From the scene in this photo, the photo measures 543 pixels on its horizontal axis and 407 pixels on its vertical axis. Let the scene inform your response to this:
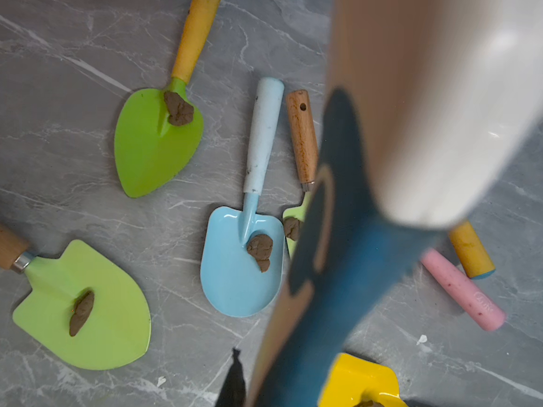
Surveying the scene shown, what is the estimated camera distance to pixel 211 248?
26.8 centimetres

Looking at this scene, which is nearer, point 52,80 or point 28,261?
point 28,261

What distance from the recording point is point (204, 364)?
265 millimetres

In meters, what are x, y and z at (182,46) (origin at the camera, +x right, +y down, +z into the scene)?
(-0.081, -0.135, 0.287)

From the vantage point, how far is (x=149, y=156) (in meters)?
0.276

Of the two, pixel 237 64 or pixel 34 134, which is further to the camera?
pixel 237 64

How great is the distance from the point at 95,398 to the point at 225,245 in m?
0.146

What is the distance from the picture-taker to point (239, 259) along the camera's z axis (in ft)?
0.920

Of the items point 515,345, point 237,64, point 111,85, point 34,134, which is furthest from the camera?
point 515,345

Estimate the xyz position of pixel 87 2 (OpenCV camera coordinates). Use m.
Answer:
(-0.173, -0.177, 0.293)

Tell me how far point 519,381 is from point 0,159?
535 mm

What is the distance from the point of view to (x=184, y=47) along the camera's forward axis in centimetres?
28.7

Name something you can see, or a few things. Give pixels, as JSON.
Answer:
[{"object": "white brush", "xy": [436, 94]}]

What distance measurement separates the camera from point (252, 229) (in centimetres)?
29.0

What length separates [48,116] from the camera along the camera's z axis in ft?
0.878

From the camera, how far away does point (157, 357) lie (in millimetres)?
257

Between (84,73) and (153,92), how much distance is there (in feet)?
0.202

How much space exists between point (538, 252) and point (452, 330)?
0.153m
